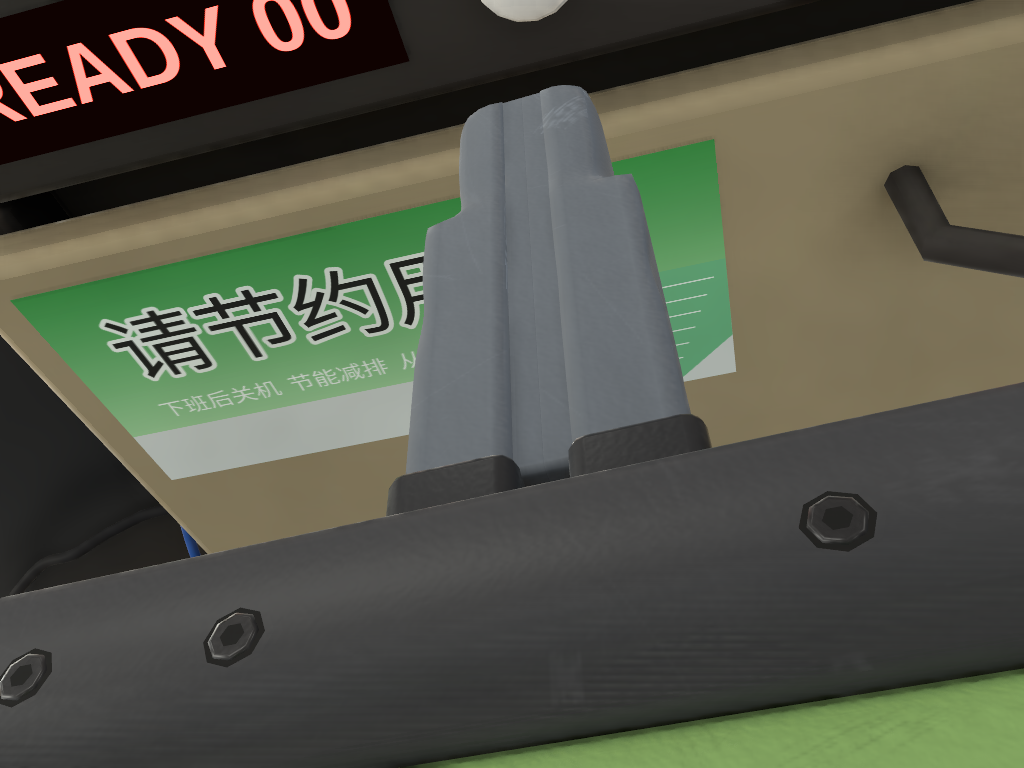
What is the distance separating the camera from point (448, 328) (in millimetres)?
104

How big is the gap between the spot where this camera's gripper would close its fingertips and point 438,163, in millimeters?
67

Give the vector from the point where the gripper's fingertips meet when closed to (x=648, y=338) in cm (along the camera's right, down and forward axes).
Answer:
(0.8, 2.9, -5.7)

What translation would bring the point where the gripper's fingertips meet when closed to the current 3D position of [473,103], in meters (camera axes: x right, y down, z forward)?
(-0.015, -0.039, 0.091)

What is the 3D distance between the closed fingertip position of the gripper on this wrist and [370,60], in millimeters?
79

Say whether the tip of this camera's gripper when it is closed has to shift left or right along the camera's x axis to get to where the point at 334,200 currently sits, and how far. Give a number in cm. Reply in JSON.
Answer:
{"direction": "left", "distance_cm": 4.6}

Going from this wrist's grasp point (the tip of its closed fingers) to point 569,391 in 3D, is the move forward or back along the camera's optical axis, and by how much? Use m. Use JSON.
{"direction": "back", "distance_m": 0.059}

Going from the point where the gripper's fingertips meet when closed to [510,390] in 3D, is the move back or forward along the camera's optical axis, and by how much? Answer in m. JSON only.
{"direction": "back", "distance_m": 0.056}

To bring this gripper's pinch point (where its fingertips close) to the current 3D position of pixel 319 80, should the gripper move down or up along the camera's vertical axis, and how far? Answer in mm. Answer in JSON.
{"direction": "up", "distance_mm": 35}

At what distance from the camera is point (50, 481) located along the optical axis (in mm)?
506

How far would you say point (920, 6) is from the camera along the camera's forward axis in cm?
22.7

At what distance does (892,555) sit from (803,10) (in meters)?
0.20

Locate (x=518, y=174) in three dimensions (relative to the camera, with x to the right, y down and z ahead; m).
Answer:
(0.001, -0.028, 0.124)

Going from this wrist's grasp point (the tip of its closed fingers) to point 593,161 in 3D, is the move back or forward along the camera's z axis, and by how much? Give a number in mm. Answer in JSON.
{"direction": "back", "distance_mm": 27}

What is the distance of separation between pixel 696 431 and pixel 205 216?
17.0 cm

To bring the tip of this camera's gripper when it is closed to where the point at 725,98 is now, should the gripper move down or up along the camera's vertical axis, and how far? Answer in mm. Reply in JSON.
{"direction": "up", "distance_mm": 28}

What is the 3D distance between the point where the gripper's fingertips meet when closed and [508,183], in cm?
2.8

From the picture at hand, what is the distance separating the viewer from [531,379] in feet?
0.31

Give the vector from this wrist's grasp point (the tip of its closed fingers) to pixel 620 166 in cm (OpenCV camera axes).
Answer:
(1.9, -1.6, 6.2)

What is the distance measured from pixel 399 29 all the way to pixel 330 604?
6.52 inches
